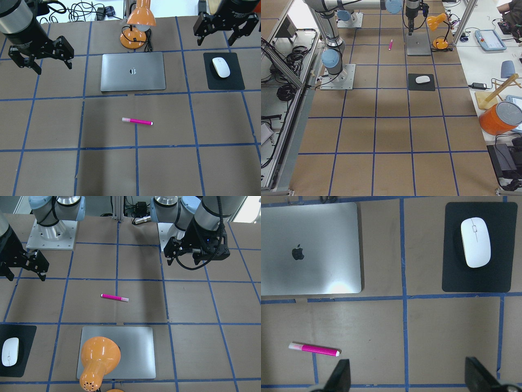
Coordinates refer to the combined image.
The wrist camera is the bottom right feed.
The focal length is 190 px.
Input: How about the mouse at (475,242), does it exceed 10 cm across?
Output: Nope.
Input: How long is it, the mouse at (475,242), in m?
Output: Around 0.113 m.
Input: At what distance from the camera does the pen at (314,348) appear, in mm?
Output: Around 501 mm.
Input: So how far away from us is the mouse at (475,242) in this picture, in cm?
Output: Around 42.5 cm.
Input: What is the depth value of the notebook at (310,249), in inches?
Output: Around 18.3 in.
